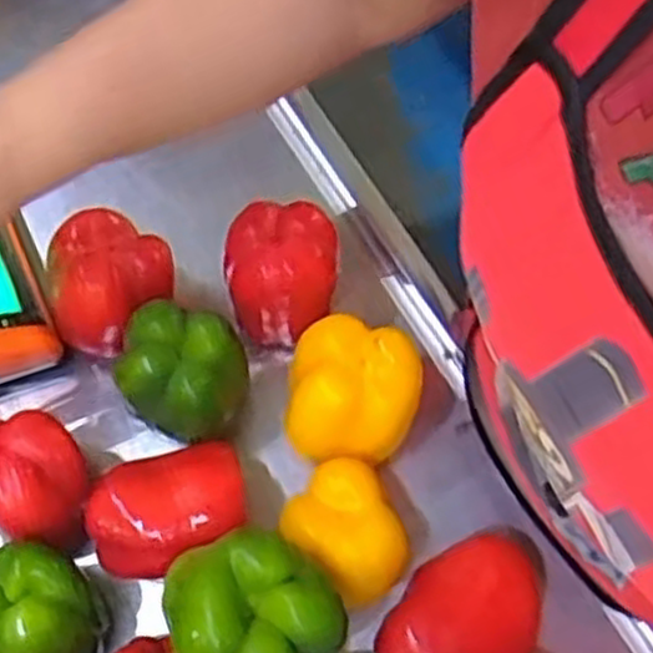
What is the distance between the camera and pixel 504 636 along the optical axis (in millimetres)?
495

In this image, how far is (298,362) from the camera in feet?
1.830

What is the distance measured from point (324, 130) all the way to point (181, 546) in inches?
12.96

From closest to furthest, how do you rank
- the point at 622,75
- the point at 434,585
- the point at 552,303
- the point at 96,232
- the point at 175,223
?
the point at 622,75 < the point at 552,303 < the point at 434,585 < the point at 96,232 < the point at 175,223

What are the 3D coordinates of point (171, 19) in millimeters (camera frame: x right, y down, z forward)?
(-74, -146, 428)

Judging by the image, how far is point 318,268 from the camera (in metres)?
0.556

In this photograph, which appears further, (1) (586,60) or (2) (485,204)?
(2) (485,204)

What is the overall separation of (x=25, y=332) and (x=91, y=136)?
0.586 ft

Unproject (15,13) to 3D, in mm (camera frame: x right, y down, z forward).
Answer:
(-311, -313, 886)

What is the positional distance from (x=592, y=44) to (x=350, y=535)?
0.317 m

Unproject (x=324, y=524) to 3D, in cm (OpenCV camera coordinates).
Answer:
(-0.1, 11.3, 51.5)

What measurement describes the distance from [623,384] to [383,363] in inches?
9.25

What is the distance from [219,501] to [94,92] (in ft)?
0.777

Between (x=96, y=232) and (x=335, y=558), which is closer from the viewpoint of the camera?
(x=335, y=558)

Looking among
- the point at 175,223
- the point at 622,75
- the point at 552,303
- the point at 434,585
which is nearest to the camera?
the point at 622,75

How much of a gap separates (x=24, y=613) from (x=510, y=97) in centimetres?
34.7

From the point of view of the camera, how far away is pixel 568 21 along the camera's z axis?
0.284 meters

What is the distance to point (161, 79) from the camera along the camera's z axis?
0.431 m

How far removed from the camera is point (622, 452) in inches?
12.37

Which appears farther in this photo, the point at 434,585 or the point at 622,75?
the point at 434,585

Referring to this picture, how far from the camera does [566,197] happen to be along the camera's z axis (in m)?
0.299

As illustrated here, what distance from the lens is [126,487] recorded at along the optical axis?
20.10 inches

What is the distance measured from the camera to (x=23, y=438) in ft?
1.658
